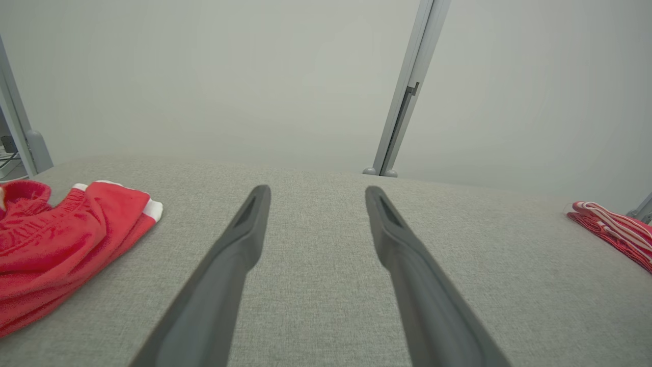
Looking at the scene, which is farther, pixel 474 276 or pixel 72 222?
pixel 474 276

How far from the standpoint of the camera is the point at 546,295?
0.251 metres

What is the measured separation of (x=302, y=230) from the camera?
0.930 ft

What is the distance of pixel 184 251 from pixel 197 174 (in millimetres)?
161

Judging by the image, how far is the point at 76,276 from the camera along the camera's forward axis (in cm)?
17.2

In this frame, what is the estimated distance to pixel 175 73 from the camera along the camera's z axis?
1.974ft

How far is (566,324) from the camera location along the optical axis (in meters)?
0.225

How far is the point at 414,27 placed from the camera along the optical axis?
578 mm

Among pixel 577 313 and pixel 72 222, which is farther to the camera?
pixel 577 313

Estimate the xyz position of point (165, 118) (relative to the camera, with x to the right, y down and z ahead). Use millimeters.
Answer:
(-424, -155, 652)

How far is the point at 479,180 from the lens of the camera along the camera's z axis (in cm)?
80.2

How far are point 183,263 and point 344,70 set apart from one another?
1.808 feet

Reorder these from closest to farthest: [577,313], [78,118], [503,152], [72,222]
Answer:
[72,222], [577,313], [78,118], [503,152]

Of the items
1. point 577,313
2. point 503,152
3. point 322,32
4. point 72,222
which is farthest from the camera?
point 503,152

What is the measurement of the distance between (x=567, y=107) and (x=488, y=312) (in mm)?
789

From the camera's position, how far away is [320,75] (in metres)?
0.621

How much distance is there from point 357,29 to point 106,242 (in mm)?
605

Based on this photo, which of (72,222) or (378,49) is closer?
(72,222)

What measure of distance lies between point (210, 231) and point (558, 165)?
1.033 metres

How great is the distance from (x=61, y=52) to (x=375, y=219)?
2.834ft

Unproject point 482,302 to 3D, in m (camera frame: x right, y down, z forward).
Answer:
(0.152, 0.121, 0.234)

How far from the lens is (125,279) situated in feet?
0.673

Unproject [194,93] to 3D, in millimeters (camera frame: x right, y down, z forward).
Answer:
(-331, -211, 626)
